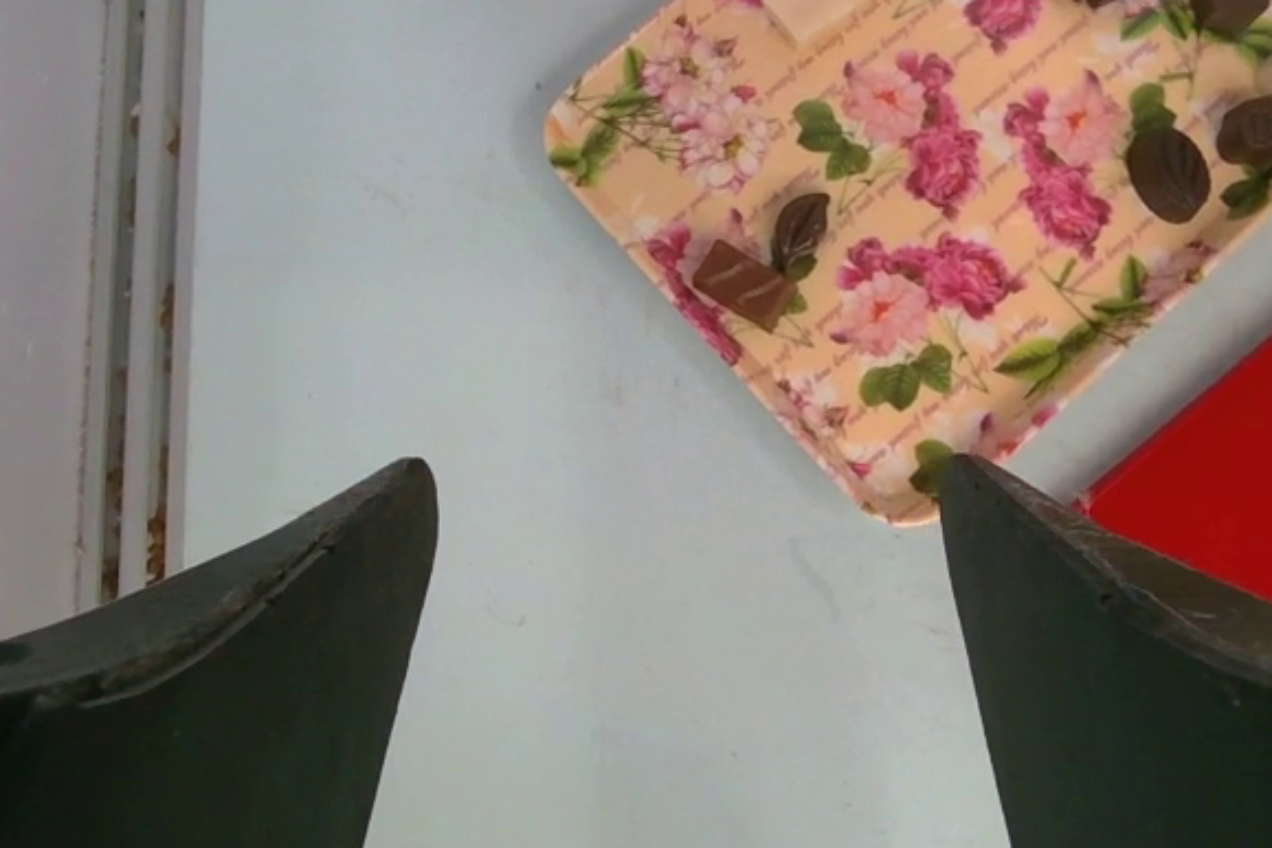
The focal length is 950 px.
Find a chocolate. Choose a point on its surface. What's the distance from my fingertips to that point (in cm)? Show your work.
Where the fingertips would meet: pixel (685, 473), depth ≈ 14.9 cm
Chocolate: pixel (1172, 172), depth ≈ 34.6 cm
Forward = object depth - fingertip depth = 34.6 - 14.9 = 19.7 cm
Right of the fingertips ≈ 17.6 cm
Down from the fingertips ≈ -8.7 cm
Distance = √(forward² + right² + down²) = √(19.7² + 17.6² + (-8.7)²) = 27.8 cm
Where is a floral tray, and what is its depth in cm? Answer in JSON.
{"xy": [996, 306], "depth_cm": 35.6}
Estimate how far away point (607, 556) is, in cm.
35.4
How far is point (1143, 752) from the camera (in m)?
0.082
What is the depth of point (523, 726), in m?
0.347
